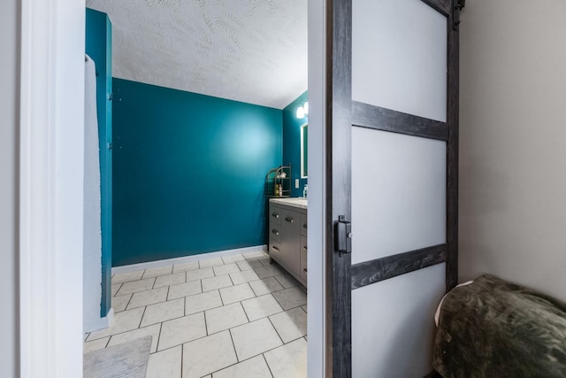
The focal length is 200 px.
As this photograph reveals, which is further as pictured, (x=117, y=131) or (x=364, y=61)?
(x=117, y=131)

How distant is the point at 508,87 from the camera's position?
0.97 meters

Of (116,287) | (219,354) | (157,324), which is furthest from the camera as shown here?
(116,287)

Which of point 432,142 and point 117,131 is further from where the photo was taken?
point 117,131

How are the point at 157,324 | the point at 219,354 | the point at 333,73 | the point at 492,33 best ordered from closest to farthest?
1. the point at 333,73
2. the point at 492,33
3. the point at 219,354
4. the point at 157,324

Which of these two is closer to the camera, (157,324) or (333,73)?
(333,73)

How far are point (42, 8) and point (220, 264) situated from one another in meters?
2.87

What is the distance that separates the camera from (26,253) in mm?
385

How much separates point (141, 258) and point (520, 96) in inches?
147

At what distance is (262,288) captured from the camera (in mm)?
2172

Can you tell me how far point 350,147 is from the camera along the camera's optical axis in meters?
0.77

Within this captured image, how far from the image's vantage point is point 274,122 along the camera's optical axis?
345 centimetres

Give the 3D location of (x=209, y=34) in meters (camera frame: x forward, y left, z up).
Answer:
(1.78, 0.67, 1.41)

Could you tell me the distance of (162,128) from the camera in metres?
2.72

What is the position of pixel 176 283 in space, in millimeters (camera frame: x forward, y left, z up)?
(2270, 1239, -1101)

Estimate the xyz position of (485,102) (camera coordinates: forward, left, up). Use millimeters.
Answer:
(1045, -1082, 464)

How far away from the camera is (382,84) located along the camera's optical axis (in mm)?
869

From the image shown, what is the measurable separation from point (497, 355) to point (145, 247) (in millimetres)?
3290

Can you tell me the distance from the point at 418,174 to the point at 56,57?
1316 mm

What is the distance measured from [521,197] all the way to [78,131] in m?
1.72

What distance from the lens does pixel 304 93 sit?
287 centimetres

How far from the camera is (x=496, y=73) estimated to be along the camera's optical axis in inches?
39.5

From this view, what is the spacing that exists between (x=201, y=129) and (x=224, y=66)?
101 centimetres
